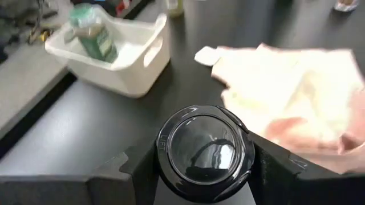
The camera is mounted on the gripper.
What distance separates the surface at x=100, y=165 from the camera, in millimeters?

269

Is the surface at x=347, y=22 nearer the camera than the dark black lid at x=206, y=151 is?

no

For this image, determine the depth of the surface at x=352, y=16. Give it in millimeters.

374

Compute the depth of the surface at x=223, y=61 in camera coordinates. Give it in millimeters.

345

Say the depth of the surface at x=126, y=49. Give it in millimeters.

409

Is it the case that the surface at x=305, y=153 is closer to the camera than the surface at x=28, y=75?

yes

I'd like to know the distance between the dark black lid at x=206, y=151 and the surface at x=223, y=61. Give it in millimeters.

291

